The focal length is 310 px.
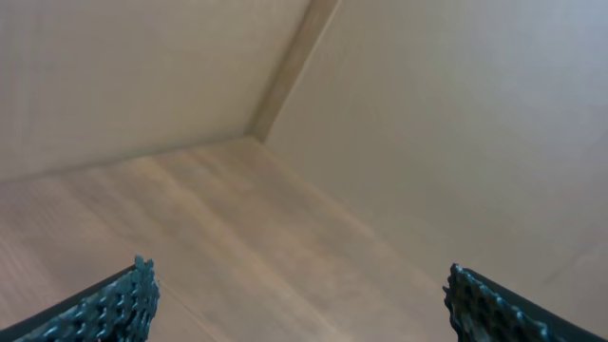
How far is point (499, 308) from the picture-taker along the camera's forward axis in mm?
72

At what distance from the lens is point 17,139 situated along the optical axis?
18.24 inches

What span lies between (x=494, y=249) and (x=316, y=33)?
73.4 cm

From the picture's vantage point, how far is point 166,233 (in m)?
0.548

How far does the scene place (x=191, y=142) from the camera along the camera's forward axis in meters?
0.809

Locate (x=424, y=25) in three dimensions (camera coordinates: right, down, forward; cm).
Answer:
(28.8, -35.4, 74.2)

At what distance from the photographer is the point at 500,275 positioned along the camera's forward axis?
759 mm

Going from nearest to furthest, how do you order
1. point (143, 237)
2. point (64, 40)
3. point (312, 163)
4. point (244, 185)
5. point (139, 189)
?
1. point (64, 40)
2. point (143, 237)
3. point (139, 189)
4. point (244, 185)
5. point (312, 163)

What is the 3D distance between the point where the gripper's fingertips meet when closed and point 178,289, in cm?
45.0

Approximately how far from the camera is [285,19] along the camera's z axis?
84.2 centimetres

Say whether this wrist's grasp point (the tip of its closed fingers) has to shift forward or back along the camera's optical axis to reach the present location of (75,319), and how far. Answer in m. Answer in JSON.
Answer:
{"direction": "back", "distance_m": 0.031}

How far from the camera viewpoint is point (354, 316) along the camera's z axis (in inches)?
23.28

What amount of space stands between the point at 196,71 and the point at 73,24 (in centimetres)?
26.9

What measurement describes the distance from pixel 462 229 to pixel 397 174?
21.1 centimetres

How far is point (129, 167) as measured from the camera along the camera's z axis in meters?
0.639

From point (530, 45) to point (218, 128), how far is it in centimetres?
78.2

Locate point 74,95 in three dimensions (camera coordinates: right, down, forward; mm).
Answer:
(-372, -123, 493)

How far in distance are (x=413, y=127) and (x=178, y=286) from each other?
641mm

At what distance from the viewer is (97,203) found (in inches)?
20.89

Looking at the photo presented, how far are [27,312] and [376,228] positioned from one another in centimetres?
74.7

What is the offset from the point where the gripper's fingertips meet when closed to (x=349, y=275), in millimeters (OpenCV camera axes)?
(99, 196, 589)

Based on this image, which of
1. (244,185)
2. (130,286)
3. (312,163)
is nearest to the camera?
(130,286)

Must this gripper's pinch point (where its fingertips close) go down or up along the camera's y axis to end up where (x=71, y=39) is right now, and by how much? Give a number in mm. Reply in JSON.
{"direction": "up", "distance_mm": 225}

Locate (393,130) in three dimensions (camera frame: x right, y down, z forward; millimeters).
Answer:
(235, -108, 816)

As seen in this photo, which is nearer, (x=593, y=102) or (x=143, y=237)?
(x=143, y=237)

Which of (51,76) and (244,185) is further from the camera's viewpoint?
(244,185)

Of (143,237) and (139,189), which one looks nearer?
(143,237)
